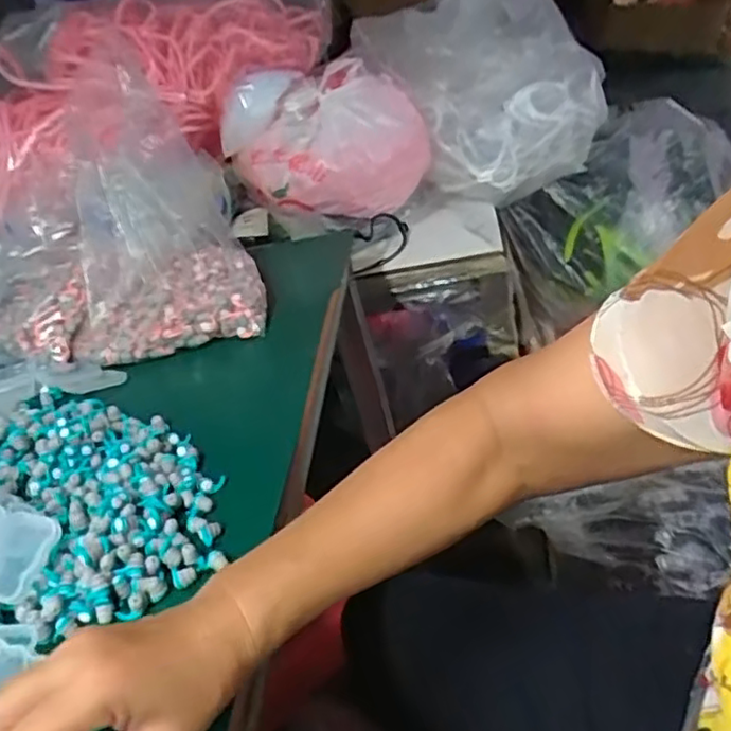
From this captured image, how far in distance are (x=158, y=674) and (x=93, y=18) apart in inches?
32.57

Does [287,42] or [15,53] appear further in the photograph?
[287,42]

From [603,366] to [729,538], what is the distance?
626 mm

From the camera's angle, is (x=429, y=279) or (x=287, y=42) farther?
(x=287, y=42)

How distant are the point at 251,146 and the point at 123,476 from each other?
54.6 centimetres

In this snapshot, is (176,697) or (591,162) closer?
(176,697)

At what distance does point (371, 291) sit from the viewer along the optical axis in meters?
0.898

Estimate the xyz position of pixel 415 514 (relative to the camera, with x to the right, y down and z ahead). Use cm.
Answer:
(2.7, 8.1, 37.8)

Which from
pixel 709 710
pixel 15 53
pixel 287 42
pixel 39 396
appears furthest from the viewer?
pixel 287 42

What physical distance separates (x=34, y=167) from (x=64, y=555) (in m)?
0.548

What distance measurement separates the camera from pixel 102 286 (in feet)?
2.251

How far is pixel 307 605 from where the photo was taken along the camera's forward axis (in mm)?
352

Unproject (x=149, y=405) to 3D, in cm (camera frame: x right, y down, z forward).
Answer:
(-21.8, 4.0, 70.2)

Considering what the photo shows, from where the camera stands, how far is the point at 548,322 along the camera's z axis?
1.025m

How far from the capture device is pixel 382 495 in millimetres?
382

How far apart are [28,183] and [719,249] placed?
0.765m

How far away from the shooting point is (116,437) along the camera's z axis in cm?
56.1

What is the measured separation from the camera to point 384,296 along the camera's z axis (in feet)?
2.976

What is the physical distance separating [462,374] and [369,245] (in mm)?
808

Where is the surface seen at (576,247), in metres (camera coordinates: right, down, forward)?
(0.290, -0.162, 0.950)

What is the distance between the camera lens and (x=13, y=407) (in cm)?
65.3

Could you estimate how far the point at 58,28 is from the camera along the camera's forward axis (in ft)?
3.063

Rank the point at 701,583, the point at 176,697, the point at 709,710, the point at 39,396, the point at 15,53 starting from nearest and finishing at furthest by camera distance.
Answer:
1. the point at 176,697
2. the point at 709,710
3. the point at 39,396
4. the point at 701,583
5. the point at 15,53
